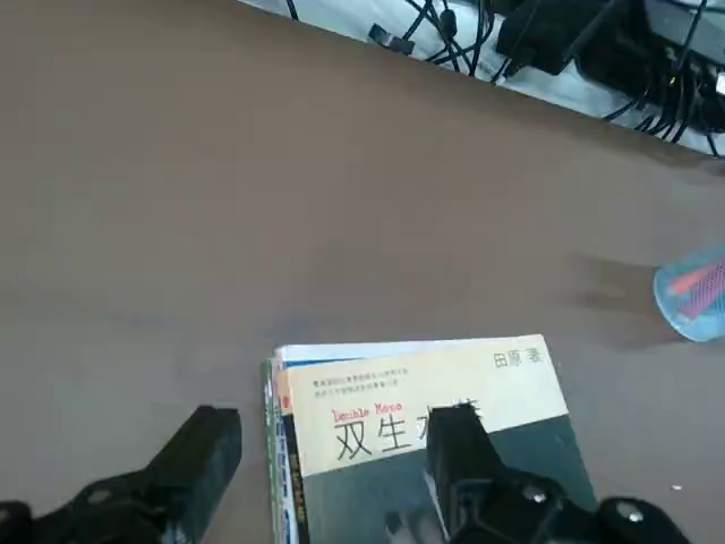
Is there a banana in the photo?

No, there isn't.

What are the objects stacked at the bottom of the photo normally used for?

They are books, which are normally used for reading.

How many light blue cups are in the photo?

There is one light blue cup.

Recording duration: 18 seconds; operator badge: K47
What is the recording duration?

The recording duration is 18 seconds.

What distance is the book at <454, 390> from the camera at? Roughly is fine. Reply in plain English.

From where the picture was taken, the book at <454, 390> is about 258 mm away.

